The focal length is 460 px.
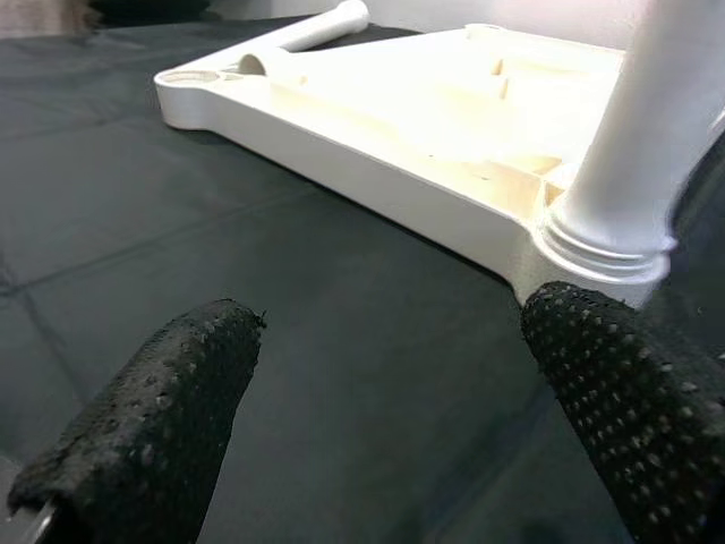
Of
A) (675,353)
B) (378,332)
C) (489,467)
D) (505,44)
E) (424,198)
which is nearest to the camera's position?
(675,353)

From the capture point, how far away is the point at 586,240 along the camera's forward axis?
185 millimetres

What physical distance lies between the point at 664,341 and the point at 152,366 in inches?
2.98

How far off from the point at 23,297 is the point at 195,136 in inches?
7.78

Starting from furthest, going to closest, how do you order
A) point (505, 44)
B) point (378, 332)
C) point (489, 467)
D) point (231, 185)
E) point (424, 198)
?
1. point (505, 44)
2. point (231, 185)
3. point (424, 198)
4. point (378, 332)
5. point (489, 467)

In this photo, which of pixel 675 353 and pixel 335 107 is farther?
pixel 335 107

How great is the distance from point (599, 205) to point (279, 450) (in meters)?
0.150

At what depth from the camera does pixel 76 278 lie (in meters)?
0.218

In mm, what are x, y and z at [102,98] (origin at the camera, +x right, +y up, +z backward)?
(-239, 157, -417)

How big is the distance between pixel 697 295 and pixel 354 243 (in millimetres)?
179

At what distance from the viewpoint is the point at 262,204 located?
0.286 metres

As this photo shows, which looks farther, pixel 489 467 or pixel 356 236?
pixel 356 236

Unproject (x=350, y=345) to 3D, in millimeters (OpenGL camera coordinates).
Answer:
(-6, -32, -197)

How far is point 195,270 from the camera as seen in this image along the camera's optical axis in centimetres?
23.1

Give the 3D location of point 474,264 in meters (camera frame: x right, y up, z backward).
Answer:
(0.058, 0.004, -0.248)

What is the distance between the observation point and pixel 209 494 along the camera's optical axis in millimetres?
73

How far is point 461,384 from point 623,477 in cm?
11.5

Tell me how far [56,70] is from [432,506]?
55.1cm

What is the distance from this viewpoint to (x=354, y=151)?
0.903 ft

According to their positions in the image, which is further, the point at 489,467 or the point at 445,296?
the point at 445,296

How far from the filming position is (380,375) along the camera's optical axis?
18.5 centimetres

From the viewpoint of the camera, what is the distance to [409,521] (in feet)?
0.457

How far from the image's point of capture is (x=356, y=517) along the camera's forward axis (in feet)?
0.456
